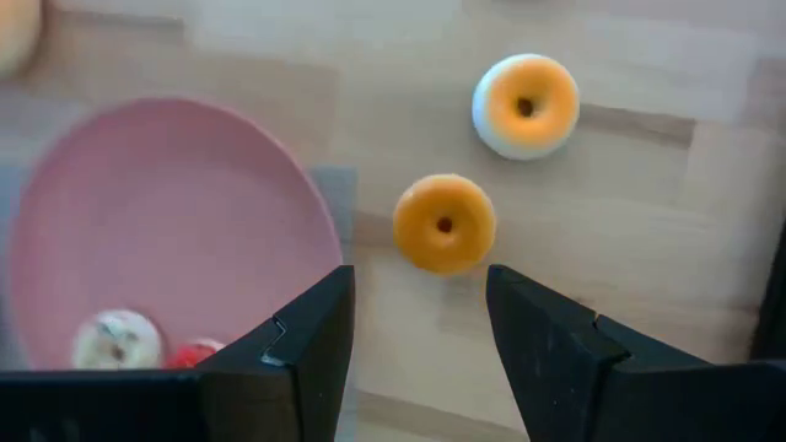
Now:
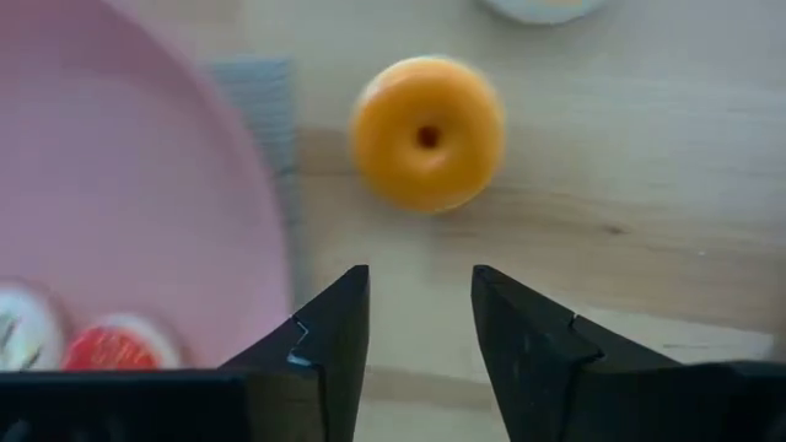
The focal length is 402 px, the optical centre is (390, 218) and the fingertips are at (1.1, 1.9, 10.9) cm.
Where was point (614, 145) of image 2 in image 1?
[574, 239]
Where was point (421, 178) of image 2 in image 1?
[439, 251]
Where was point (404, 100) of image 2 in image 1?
[429, 199]
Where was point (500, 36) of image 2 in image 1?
[495, 166]
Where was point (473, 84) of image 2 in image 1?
[476, 191]
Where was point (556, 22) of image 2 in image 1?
[532, 158]
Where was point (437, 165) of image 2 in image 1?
[450, 243]
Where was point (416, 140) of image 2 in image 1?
[437, 227]
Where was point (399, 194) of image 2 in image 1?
[423, 261]
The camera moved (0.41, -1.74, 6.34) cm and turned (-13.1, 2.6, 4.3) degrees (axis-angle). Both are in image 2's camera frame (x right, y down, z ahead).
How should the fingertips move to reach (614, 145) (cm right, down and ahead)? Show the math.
In image 1: (574, 239)
Lens distortion: small
With the camera's turn undone = (574, 239) rotated by (13.1, -2.6, -4.3) degrees = (553, 134)
Parallax in x = 553 - 614 = -61 px
Pixels from centre = 553 - 390 = 163 px
Depth = (focal length * move right - pixels from centre * move ahead) / parallax = (402 * 0.41 - 163 * 6.34) / (-61) = (164.82 - 1033.42) / (-61) = -868.6 / (-61) = 14.2 cm
Right of the camera = (x - centre x) * depth / focal length = (614 - 390) * 14.2 / 402 = 7.9 cm
Down from the camera = (y - centre y) * depth / focal length = (145 - 218) * 14.2 / 402 = -2.6 cm
From the fingertips = (right, down, depth) - fingertips = (7.9, -2.6, 14.2) - (1.1, 1.9, 10.9) = (6.8, -4.5, 3.3) cm
Between the fingers? no
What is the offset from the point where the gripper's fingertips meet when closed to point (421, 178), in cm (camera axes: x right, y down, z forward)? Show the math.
In image 1: (439, 251)
Lens distortion: small
With the camera's turn undone = (439, 251) rotated by (13.1, -2.6, -4.3) degrees = (420, 156)
Parallax in y = 156 - 178 = -22 px
Pixels from centre = 156 - 218 = -62 px
Depth = (focal length * move down - pixels from centre * move ahead) / parallax = (402 * (-1.74) - (-62) * 6.34) / (-22) = (-699.48 - (-393.08)) / (-22) = -306.4 / (-22) = 13.9 cm
Right of the camera = (x - centre x) * depth / focal length = (421 - 390) * 13.9 / 402 = 1.1 cm
Down from the camera = (y - centre y) * depth / focal length = (178 - 218) * 13.9 / 402 = -1.4 cm
From the fingertips = (right, down, depth) - fingertips = (1.1, -1.4, 13.9) - (1.1, 1.9, 10.9) = (0.0, -3.3, 3.0) cm
Between the fingers? no
